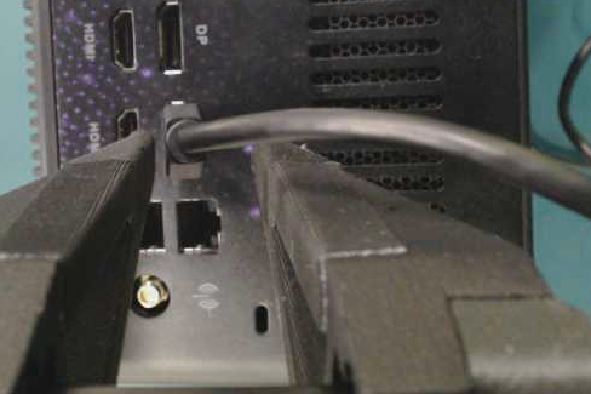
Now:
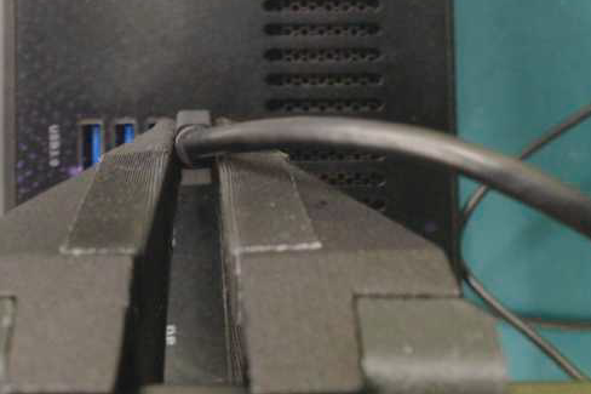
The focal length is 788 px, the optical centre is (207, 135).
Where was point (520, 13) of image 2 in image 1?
out of view
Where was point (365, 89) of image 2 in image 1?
out of view
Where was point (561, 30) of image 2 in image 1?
out of view
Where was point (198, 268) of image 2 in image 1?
[234, 65]
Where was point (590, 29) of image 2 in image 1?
out of view
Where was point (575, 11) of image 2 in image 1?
out of view
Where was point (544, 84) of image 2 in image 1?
out of view
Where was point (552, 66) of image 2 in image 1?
out of view
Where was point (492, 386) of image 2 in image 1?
on the gripper
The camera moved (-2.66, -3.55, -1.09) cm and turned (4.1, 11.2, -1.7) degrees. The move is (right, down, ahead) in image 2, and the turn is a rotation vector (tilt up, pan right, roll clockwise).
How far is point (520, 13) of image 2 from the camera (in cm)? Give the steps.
Match in image 1: out of view, so can't triangulate
Depth: about 35.3 cm
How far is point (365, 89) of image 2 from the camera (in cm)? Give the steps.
Match in image 1: out of view, so can't triangulate
Depth: about 19.4 cm
